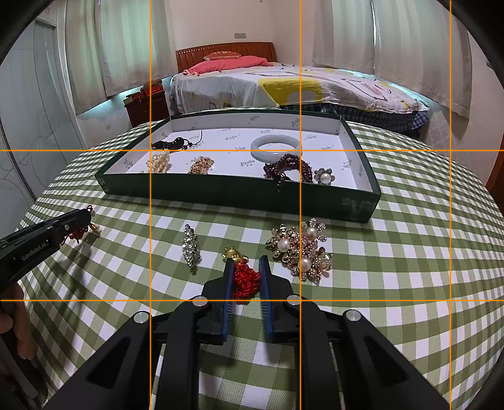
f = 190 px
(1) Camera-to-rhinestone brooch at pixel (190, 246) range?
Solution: approximately 13.8 centimetres
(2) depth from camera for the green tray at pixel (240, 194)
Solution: approximately 16.1 centimetres
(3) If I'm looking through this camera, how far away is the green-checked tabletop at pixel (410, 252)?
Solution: approximately 11.9 centimetres
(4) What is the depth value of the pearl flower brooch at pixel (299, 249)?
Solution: approximately 12.4 centimetres
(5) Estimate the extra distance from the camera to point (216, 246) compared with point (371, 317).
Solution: approximately 5.4 centimetres
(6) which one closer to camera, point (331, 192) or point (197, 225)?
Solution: point (331, 192)
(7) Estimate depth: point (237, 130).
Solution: approximately 30.9 centimetres
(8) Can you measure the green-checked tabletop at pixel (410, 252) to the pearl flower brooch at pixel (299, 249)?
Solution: approximately 10.7 centimetres
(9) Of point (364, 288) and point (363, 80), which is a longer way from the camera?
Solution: point (363, 80)
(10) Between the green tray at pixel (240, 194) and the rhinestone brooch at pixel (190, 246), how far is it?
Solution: approximately 5.9 centimetres
